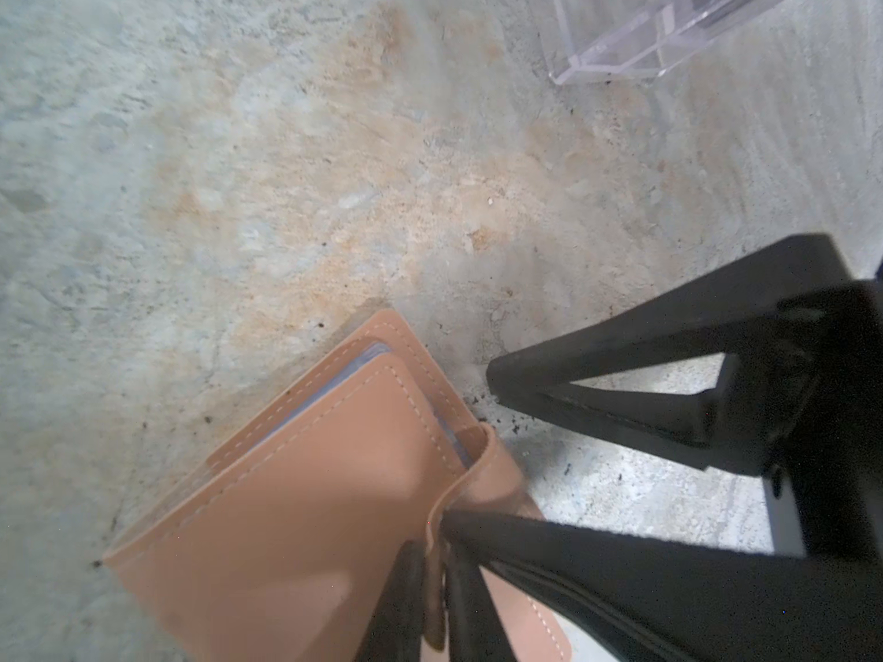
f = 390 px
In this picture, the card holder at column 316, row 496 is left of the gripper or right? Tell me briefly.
The card holder at column 316, row 496? left.

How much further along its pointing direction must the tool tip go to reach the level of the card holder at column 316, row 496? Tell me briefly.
Approximately 1.1 centimetres.

